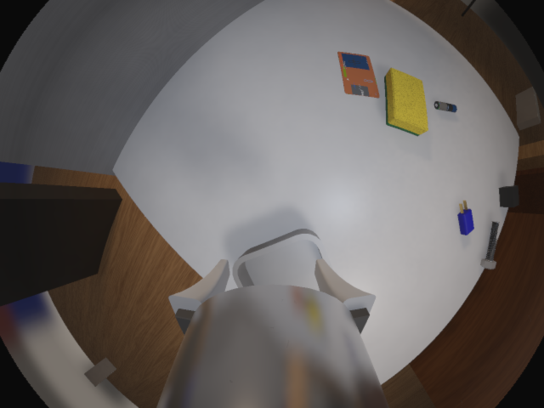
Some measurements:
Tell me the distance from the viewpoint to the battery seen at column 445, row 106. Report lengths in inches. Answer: 7.0 inches
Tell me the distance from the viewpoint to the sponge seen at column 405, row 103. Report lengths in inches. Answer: 6.9 inches
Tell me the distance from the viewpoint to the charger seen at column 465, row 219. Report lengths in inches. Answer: 6.9 inches
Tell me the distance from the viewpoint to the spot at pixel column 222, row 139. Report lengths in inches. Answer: 9.2 inches
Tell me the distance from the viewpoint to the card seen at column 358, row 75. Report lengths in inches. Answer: 8.2 inches
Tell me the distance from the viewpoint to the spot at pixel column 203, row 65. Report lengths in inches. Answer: 9.4 inches
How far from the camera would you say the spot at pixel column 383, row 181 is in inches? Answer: 8.3 inches
